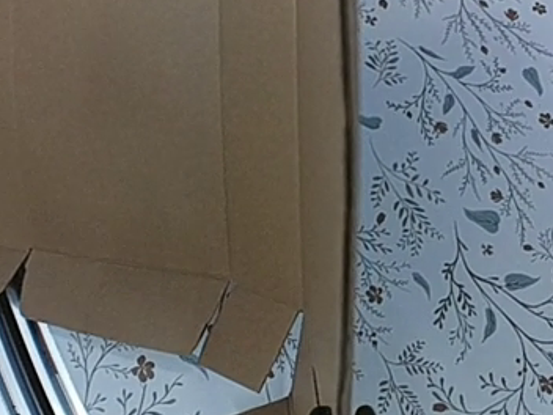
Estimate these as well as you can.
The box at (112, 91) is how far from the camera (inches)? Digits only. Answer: 12.0
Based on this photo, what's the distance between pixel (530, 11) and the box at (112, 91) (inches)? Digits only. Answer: 17.3
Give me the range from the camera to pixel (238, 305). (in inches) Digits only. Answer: 12.8
